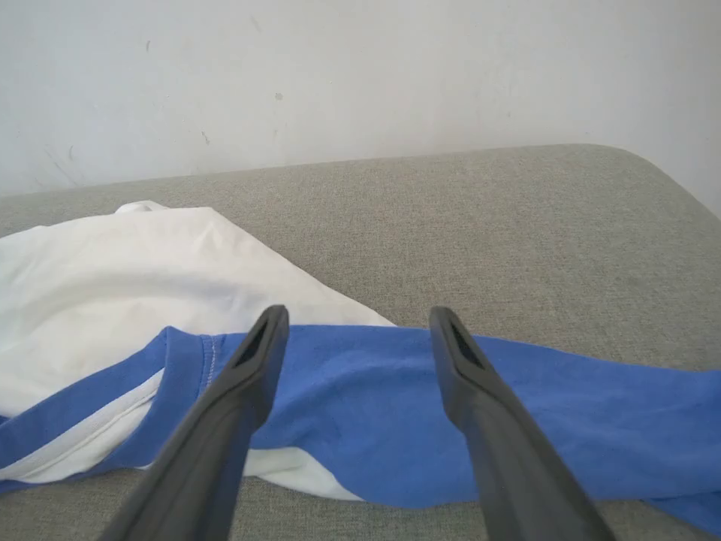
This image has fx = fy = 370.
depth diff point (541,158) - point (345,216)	7cm.
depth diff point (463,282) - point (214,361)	7cm.
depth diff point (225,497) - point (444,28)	-39cm.
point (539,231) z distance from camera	30cm.
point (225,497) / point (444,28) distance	53cm.
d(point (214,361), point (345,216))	19cm.
